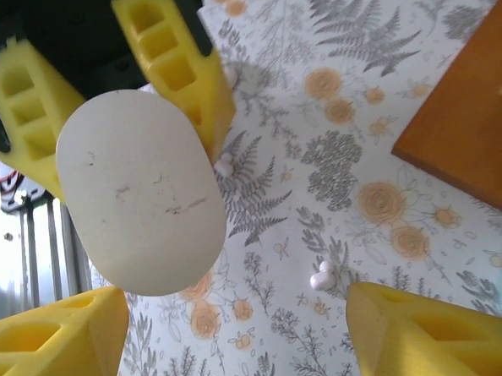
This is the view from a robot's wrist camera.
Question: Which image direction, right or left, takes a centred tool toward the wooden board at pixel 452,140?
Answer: right

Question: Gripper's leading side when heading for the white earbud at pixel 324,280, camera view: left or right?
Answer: right

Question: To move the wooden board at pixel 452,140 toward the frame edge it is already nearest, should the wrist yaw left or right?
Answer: left

